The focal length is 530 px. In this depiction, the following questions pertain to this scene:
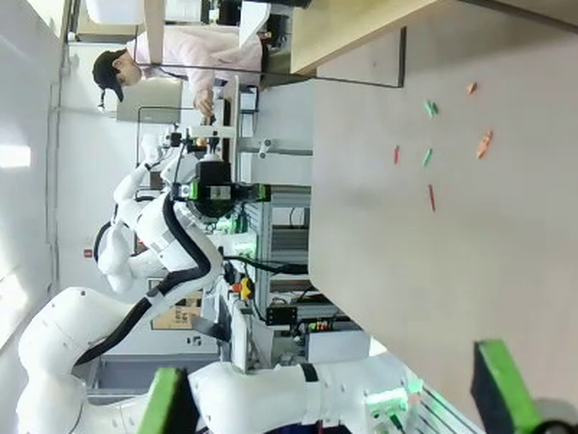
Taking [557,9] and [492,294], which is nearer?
[557,9]

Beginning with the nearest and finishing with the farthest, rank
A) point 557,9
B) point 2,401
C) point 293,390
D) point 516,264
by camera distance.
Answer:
point 557,9 → point 516,264 → point 293,390 → point 2,401

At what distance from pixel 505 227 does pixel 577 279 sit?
15.4 cm

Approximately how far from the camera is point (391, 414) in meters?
0.919

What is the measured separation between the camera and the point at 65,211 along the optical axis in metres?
5.508

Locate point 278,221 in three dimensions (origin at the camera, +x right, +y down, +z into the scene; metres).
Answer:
(-0.056, 0.024, 2.877)

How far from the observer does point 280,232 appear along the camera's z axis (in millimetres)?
2859

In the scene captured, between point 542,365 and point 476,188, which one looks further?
point 476,188

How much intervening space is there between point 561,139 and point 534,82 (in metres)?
0.081

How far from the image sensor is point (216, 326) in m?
3.371

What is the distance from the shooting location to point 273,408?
2.826ft

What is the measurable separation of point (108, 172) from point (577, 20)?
5534mm

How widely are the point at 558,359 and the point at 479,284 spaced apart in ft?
0.630

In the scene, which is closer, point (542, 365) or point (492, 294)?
point (542, 365)

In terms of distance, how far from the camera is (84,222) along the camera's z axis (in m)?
5.558

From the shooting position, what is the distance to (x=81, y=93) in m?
5.293

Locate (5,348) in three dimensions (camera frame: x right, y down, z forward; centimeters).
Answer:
(-259.2, 119.4, 421.9)

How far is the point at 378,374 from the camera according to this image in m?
0.946

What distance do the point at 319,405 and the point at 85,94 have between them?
17.080 ft

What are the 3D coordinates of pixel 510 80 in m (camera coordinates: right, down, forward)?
(0.262, -0.162, 0.570)

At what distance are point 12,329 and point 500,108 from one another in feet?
15.976

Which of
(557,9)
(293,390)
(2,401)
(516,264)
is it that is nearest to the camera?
(557,9)

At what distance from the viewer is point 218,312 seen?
3.503 m
